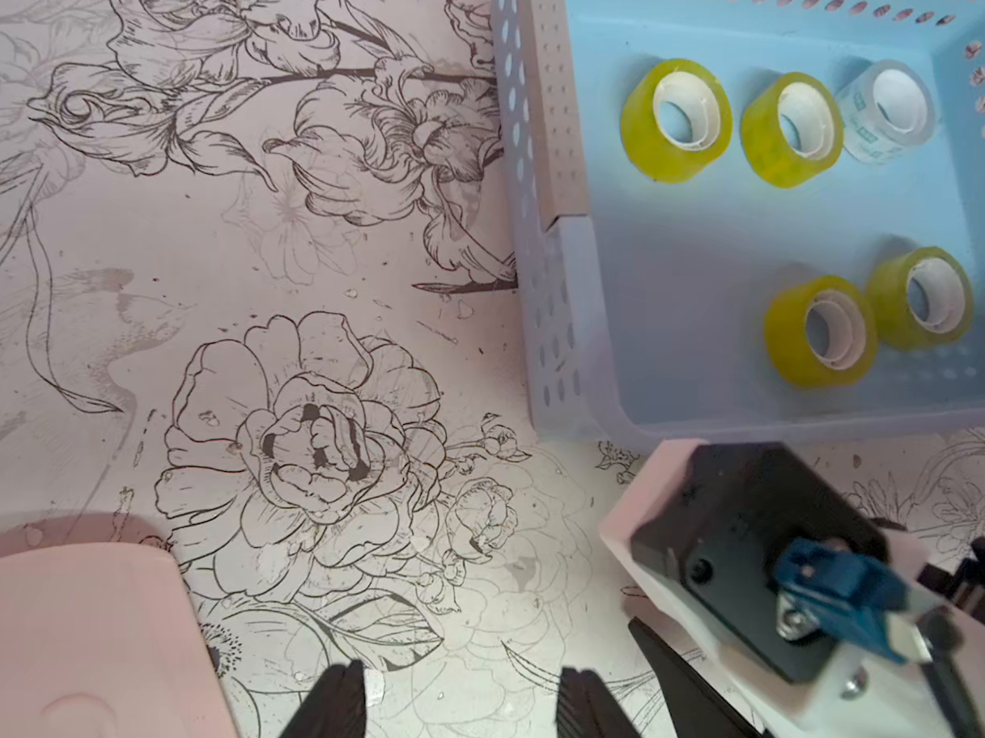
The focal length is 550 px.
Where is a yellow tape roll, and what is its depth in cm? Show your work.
Position in the image: (677, 83)
Endpoints: (634, 164), (717, 81)
Size in pixels = √((717 - 634)² + (164 - 81)²) = 117 px
Actual size ≈ 5.1 cm
Distance = focal length · actual size / size in pixels = 550 · 5.1 / 117 = 24.0 cm
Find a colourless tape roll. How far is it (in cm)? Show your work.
Position in the image: (887, 100)
Endpoints: (864, 71), (903, 151)
Size in pixels = √((903 - 864)² + (151 - 71)²) = 89 px
Actual size ≈ 4.3 cm
Distance = focal length · actual size / size in pixels = 550 · 4.3 / 89 = 26.6 cm
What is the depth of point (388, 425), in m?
0.218
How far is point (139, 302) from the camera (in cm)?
20.5
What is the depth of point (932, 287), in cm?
27.6
